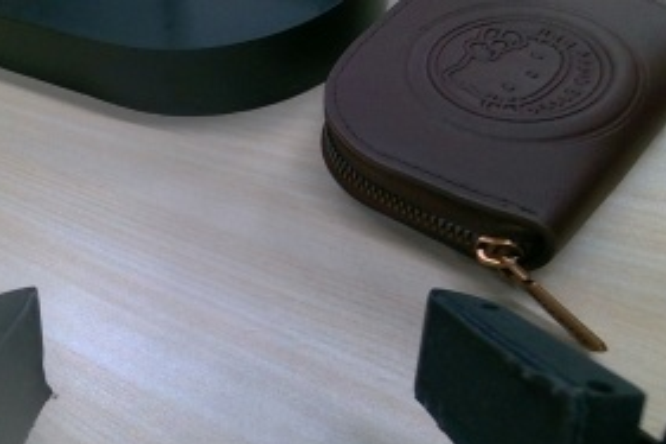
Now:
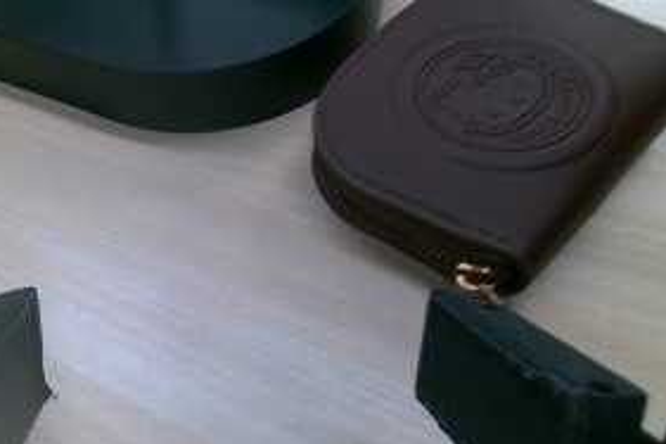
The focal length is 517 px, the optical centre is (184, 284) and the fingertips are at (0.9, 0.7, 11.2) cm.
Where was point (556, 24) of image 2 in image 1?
[571, 0]
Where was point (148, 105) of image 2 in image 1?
[152, 87]
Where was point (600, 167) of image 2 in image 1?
[626, 135]
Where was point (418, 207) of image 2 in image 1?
[436, 178]
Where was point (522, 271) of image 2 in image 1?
[546, 243]
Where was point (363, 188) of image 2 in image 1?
[378, 161]
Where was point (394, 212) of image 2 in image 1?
[411, 184]
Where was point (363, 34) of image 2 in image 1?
[371, 15]
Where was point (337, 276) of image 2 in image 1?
[350, 255]
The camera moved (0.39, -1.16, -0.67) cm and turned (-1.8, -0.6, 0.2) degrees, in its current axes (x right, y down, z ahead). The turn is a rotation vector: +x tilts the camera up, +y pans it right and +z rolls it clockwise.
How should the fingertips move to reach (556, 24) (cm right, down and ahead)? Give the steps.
Same point in image 1: (571, 0)
Lens distortion: small
Corrected for the turn = (571, 0) rotated by (1.8, 0.6, -0.2) degrees = (586, -25)
Parallax in y = -25 - 24 = -49 px
Pixels from centre = -25 - 284 = -309 px
Depth = (focal length * move down - pixels from centre * move ahead) / parallax = (517 * (-1.16) - (-309) * (-0.67)) / (-49) = (-599.72 - 207.03) / (-49) = -806.75 / (-49) = 16.5 cm
Right of the camera: about 12.0 cm
Down from the camera: about -8.4 cm
From the fingertips = (right, down, depth) - fingertips = (12.0, -8.4, 16.5) - (0.9, 0.7, 11.2) = (11.1, -9.1, 5.3) cm
Between the fingers? no
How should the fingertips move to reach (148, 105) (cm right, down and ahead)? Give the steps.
Same point in image 1: (152, 87)
Lens distortion: small
Corrected for the turn = (152, 87) rotated by (1.8, 0.6, -0.2) degrees = (156, 68)
Parallax in y = 68 - 105 = -37 px
Pixels from centre = 68 - 284 = -216 px
Depth = (focal length * move down - pixels from centre * move ahead) / parallax = (517 * (-1.16) - (-216) * (-0.67)) / (-37) = (-599.72 - 144.72) / (-37) = -744.44 / (-37) = 20.1 cm
Right of the camera = (x - centre x) * depth / focal length = (148 - 184) * 20.1 / 517 = -1.4 cm
Down from the camera = (y - centre y) * depth / focal length = (105 - 284) * 20.1 / 517 = -7.0 cm
From the fingertips = (right, down, depth) - fingertips = (-1.4, -7.0, 20.1) - (0.9, 0.7, 11.2) = (-2.3, -7.7, 8.9) cm
Between the fingers? no
